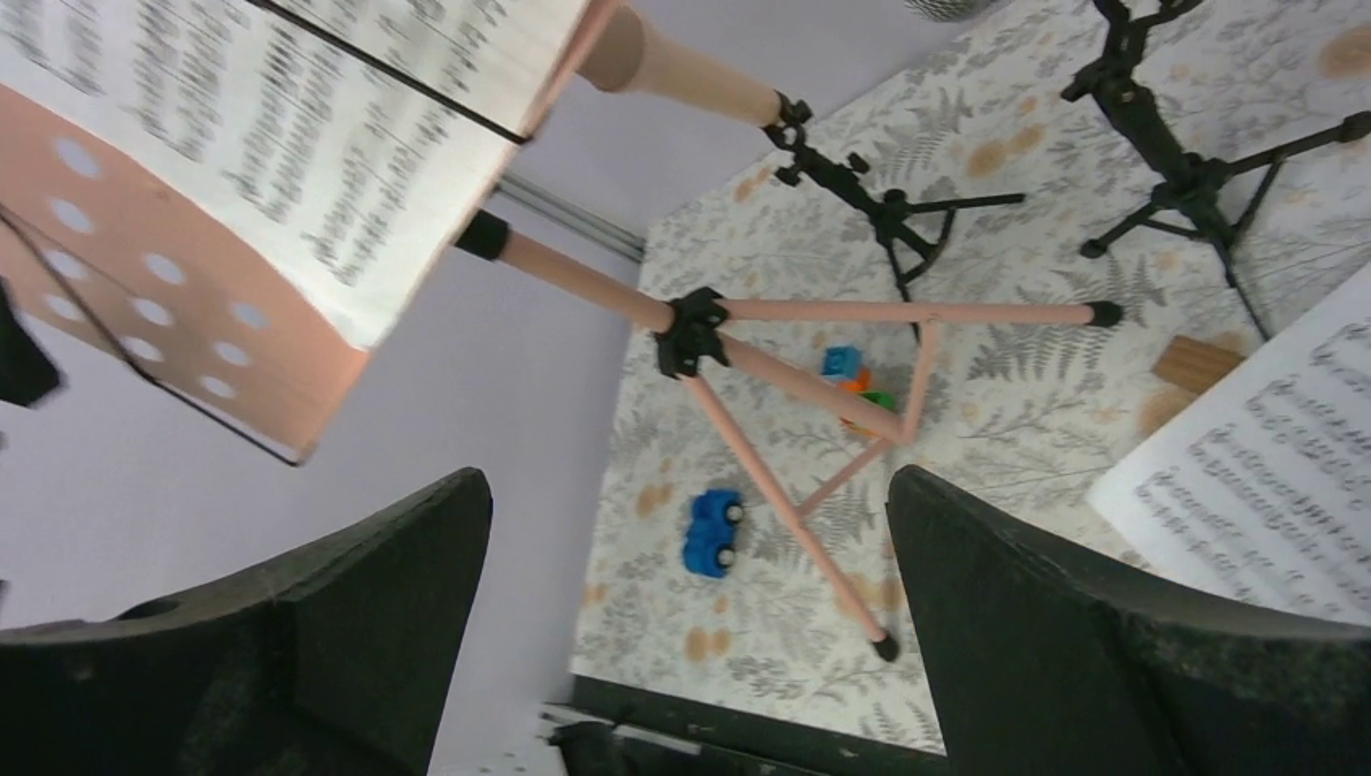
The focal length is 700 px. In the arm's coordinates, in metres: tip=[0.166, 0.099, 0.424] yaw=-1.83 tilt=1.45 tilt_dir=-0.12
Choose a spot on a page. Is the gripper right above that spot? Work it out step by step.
Page: pixel (1236, 497)
Where the gripper would land: (1273, 669)
Error right in the image: about 0.016 m, after correcting for the viewing angle (in raw pixels, the point is left of the landing spot)
Error up in the image: about 0.095 m
Image right, in the arm's axes = (cos(yaw), sin(yaw)) = (cos(-1.83), sin(-1.83)) = (-0.256, -0.967)
Image up, in the arm's axes = (-sin(yaw), cos(yaw)) = (0.967, -0.256)
Move = error right * image right + error up * image up = 0.016 * (-0.256, -0.967) + 0.095 * (0.967, -0.256) = (0.088, -0.040) m
New position = tip + move = (0.166, 0.099) + (0.088, -0.040) = (0.254, 0.059) m
Distance to move = sqrt(0.088^2 + (-0.040)^2) = 0.097 m
Lined up (within 0.02 m)? 0.097 >= 0.02, so no
